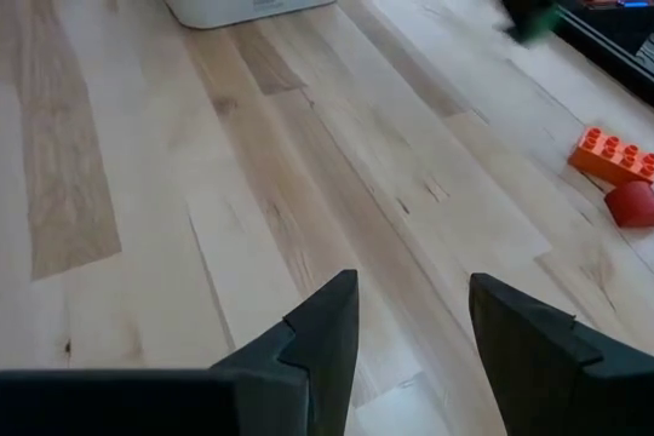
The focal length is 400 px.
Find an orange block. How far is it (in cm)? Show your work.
Position in the image: (607, 158)
Edge pixels: (607, 180), (623, 143)
Apparent size = √((623 − 607)² + (180 − 143)²) = 40 px
Actual size ≈ 3.5 cm
Depth = focal length × actual size / apparent size = 400 × 3.5 / 40 = 35.0 cm
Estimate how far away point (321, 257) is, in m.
0.26
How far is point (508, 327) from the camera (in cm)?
7.9
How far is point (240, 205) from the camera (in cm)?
27.2
